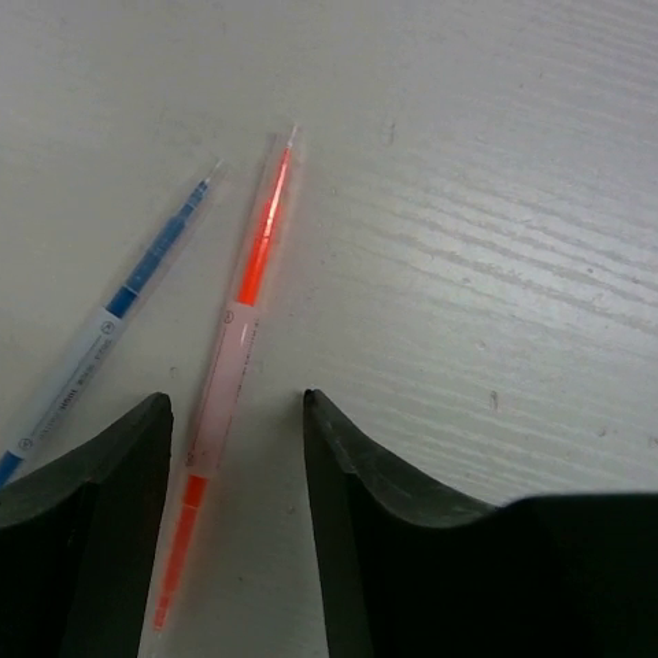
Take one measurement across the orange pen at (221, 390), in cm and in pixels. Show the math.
Physical span ≈ 14.4 cm
Edges: (158, 632), (287, 141)
Span in the image = √((287 - 158)² + (632 - 141)²) = 508 px
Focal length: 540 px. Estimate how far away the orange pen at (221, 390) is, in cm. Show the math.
Distance from the camera = focal length · physical span / span in the image = 540 · 14.4 / 508 = 15.3 cm
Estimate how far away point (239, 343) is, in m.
0.153
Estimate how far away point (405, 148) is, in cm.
15.2
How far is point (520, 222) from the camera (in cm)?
14.9
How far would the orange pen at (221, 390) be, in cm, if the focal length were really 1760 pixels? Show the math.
Distance from the camera = focal length · physical span / span in the image = 1760 · 14.4 / 508 = 49.9 cm
